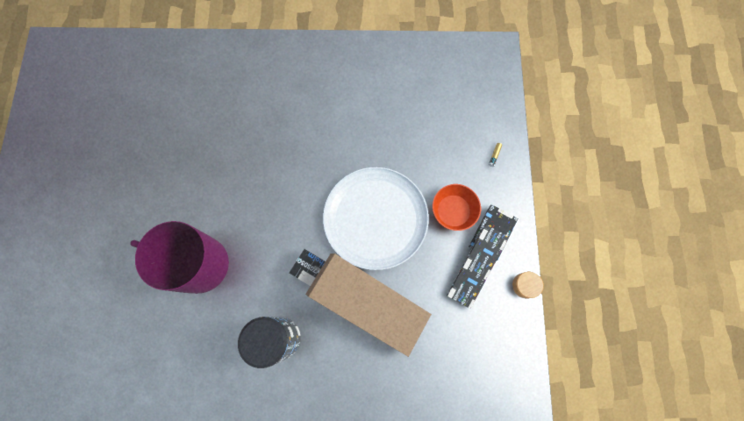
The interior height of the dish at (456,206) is 2.5 centimetres.
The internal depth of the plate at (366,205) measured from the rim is 1.3 centimetres.
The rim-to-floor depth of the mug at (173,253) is 10.4 centimetres.
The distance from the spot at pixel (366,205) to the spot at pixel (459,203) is 16.1 centimetres.
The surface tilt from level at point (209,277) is 89 deg.
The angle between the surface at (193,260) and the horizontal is 0 deg.
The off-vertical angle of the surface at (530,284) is 90 deg.
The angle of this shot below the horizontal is 76 deg.
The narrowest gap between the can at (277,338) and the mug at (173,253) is 10.0 centimetres.
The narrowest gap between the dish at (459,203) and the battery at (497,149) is 6.8 centimetres.
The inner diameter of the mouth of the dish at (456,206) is 7.7 centimetres.
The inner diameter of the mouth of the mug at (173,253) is 9.6 centimetres.
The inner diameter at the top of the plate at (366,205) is 17.3 centimetres.
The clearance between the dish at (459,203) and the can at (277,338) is 28.3 centimetres.
